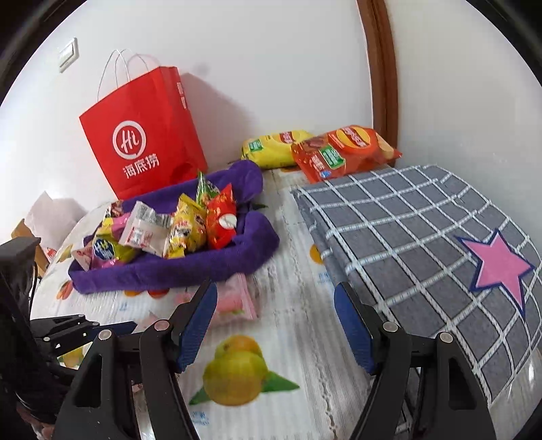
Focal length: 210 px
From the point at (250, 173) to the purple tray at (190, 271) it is 6.9 in.
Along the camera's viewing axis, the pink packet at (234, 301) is 6.7 in out.
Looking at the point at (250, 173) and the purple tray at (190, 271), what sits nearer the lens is the purple tray at (190, 271).
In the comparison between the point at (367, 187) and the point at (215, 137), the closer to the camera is the point at (367, 187).
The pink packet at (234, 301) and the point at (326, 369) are 3.7 in apart.
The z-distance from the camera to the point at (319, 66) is 14.8 in.
